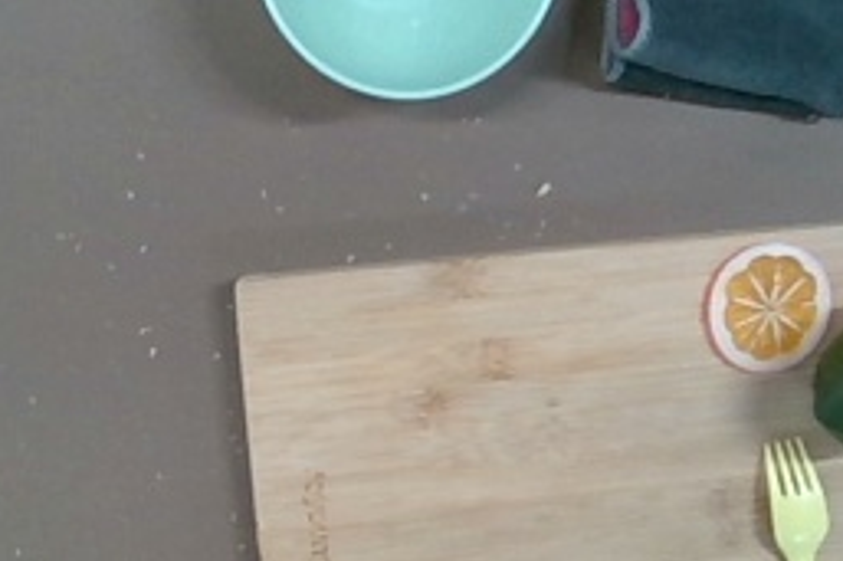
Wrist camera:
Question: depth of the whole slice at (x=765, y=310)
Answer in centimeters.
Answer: Maybe 56 cm.

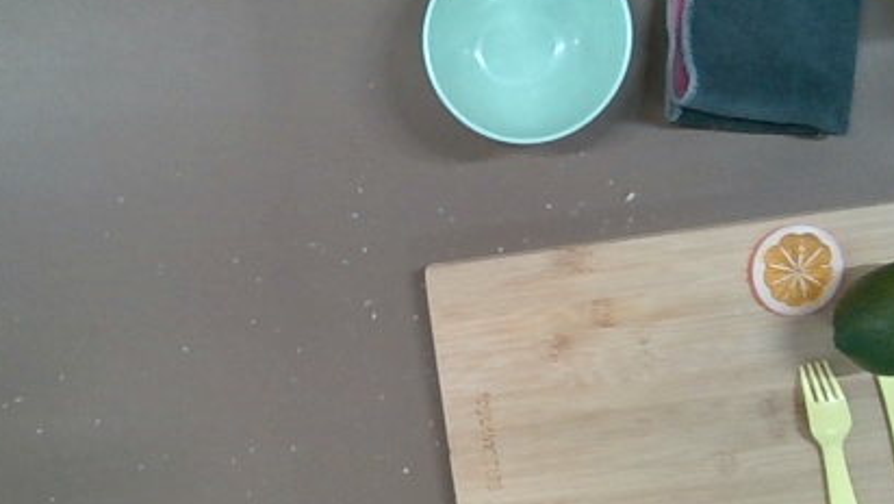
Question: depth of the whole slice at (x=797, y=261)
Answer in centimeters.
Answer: Maybe 53 cm.

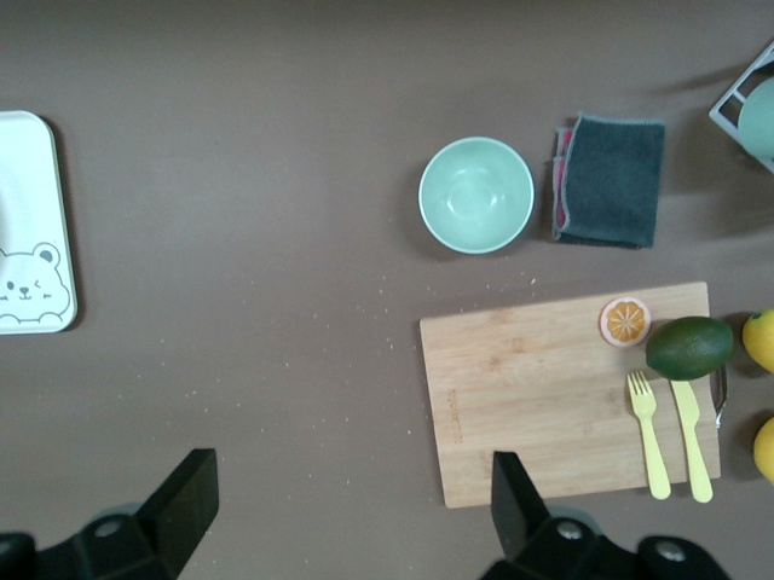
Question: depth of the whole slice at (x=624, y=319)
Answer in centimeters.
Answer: Maybe 53 cm.

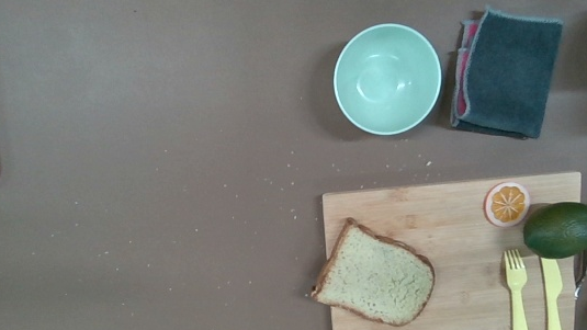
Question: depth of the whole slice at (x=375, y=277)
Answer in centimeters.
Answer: Maybe 54 cm.

